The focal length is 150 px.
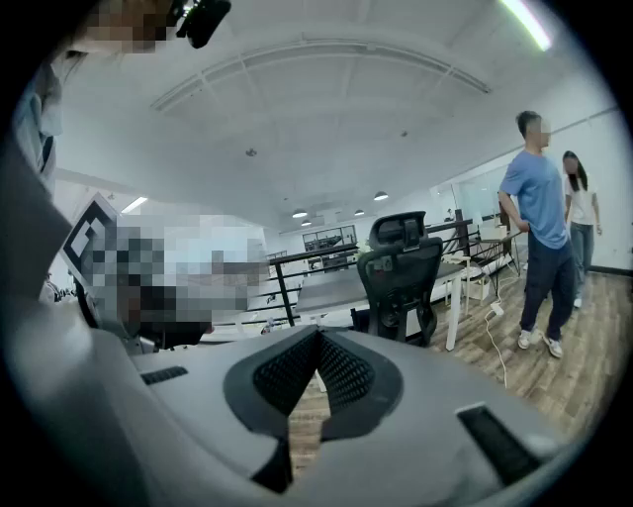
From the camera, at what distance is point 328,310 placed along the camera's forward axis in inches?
32.19

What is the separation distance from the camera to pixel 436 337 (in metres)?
1.139

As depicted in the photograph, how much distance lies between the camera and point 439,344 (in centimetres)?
103.1

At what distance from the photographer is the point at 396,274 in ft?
2.441

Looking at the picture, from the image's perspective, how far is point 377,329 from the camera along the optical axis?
791 mm

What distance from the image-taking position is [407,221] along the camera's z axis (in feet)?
1.999

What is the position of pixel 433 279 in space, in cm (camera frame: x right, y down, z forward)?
(68.0, 17.0, 73.9)

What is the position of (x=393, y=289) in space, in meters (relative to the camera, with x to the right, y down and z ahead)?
(0.425, 0.219, 0.775)

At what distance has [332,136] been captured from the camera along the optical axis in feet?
9.025

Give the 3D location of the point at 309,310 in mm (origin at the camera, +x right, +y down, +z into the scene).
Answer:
(-51, 338, 808)

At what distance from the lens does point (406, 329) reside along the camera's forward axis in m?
0.712

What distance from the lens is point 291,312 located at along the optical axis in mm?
1702

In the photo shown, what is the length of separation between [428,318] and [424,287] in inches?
8.57

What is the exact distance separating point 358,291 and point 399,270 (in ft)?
0.941
